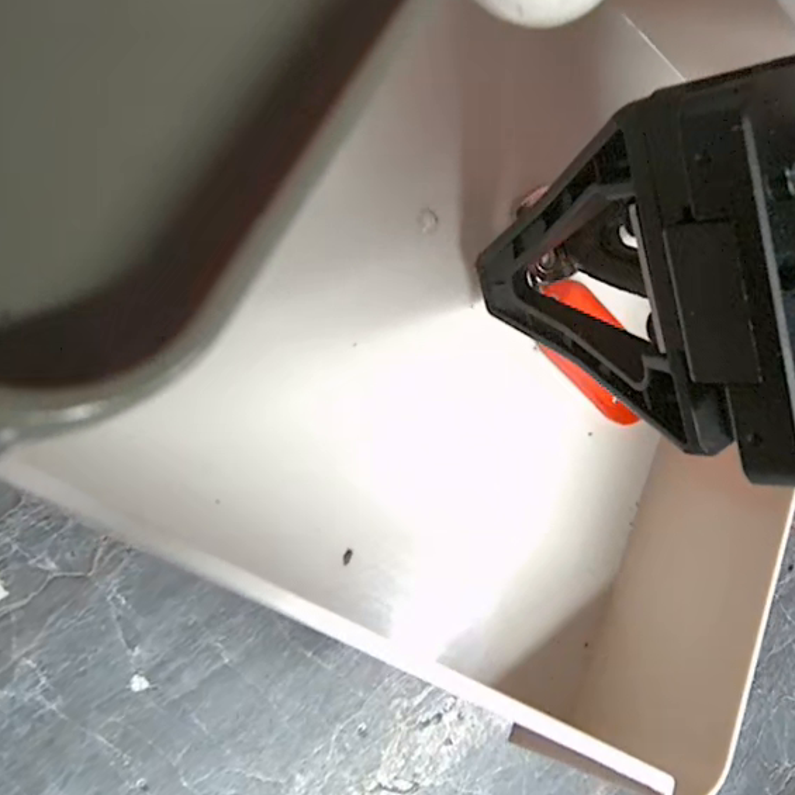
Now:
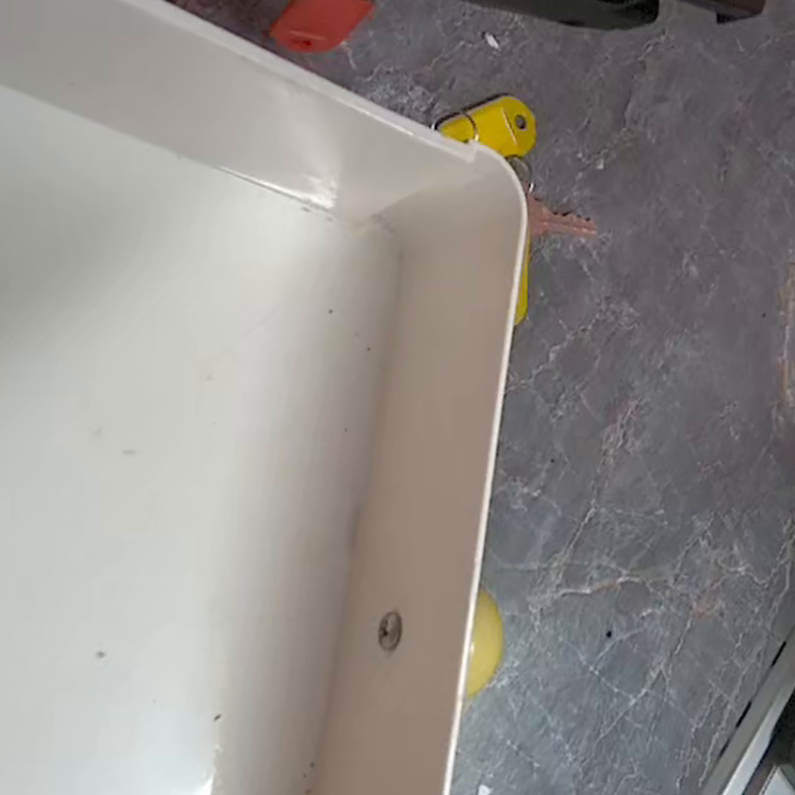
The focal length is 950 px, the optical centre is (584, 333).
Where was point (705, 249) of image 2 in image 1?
out of view
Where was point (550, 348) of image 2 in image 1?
hidden
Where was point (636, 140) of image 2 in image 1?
out of view
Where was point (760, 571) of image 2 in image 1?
out of view
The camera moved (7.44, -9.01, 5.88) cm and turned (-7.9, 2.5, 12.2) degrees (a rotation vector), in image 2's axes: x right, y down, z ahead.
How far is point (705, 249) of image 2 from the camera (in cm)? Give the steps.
Same point in image 1: out of view, so can't triangulate
Depth ≈ 43.2 cm
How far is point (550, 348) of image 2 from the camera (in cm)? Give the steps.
Same point in image 1: hidden, so can't triangulate
Depth ≈ 37.1 cm
